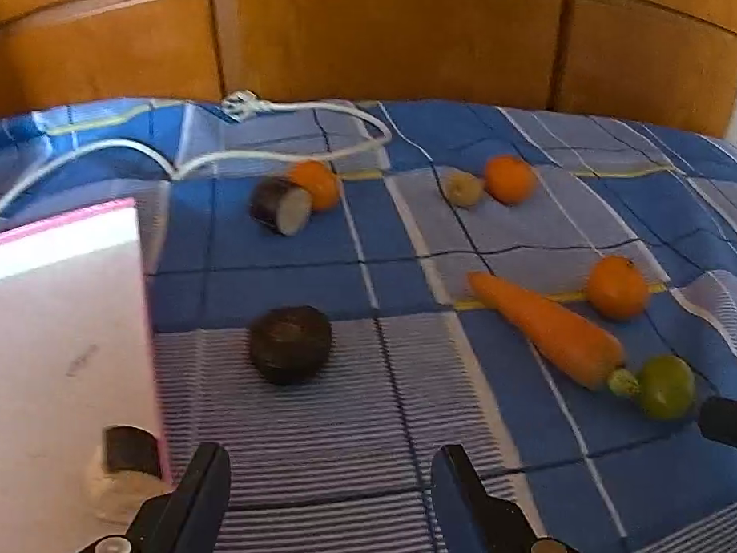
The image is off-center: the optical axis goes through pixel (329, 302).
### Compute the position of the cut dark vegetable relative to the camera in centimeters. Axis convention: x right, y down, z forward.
-2.8, -7.4, 30.1

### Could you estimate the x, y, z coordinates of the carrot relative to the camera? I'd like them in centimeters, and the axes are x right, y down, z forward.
11.0, 0.2, 23.1

